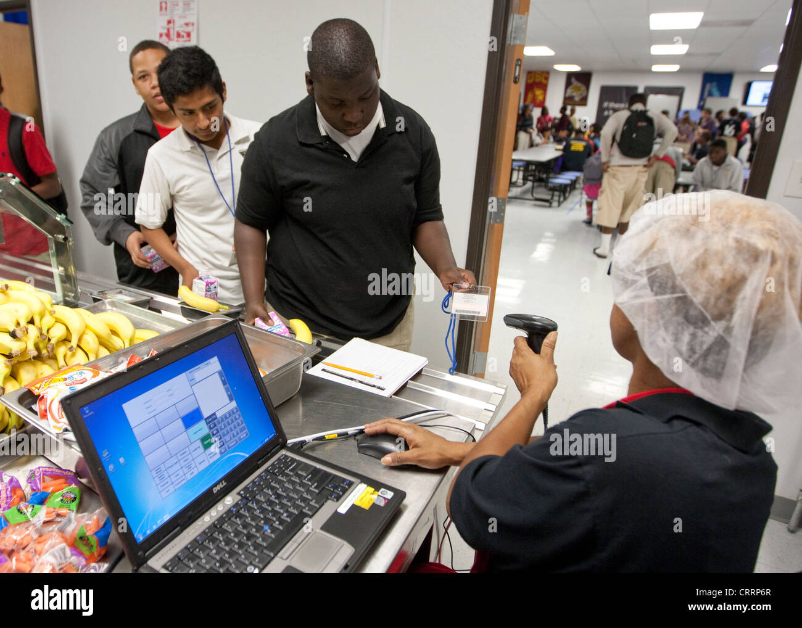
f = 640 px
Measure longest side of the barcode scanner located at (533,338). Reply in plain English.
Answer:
The true length of the barcode scanner located at (533,338), not its pixel size, is 17.7 centimeters.
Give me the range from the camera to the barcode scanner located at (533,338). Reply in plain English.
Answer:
From where the picture was taken, the barcode scanner located at (533,338) is about 98.9 centimeters away.
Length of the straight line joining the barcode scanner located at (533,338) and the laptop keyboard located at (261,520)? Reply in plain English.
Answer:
The actual distance between the barcode scanner located at (533,338) and the laptop keyboard located at (261,520) is close to 48.4 centimeters.
